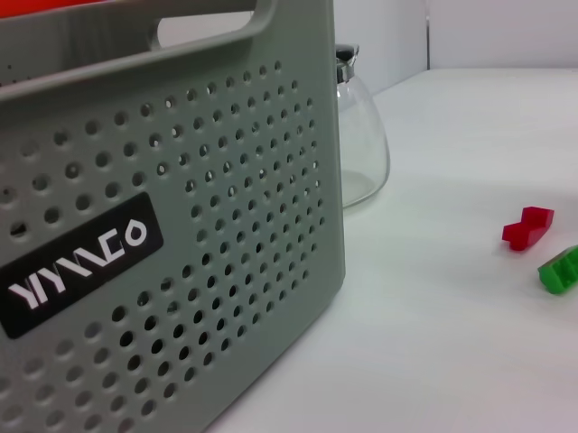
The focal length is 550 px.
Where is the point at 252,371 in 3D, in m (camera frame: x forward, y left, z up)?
(0.252, 0.014, -0.069)

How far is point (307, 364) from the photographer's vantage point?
0.902ft

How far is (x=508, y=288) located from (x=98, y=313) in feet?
0.750

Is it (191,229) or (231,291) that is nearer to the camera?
(191,229)

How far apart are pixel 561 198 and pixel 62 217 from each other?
0.363 m

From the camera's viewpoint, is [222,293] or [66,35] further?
[66,35]

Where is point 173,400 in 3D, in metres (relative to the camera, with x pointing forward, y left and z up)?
(0.212, 0.042, -0.069)

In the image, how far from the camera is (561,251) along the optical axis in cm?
34.1

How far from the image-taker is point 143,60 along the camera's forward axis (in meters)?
0.168

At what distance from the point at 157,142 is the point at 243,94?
1.81 inches

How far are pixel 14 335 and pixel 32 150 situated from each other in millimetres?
53

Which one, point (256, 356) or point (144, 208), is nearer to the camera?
point (144, 208)

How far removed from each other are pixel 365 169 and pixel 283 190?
20.9cm

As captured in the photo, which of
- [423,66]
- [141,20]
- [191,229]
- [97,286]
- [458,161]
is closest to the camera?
[97,286]

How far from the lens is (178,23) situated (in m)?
0.513

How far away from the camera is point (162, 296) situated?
0.653 ft

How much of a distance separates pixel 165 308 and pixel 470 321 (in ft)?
0.548

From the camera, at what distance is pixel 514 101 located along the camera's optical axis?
656 mm

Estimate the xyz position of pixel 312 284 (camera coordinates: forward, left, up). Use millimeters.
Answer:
(284, -15, -33)

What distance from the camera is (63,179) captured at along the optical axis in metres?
0.163

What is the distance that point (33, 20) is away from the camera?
1.264 feet

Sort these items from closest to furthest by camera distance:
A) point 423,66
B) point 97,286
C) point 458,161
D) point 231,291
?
point 97,286
point 231,291
point 458,161
point 423,66

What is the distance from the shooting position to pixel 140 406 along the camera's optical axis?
0.200 metres
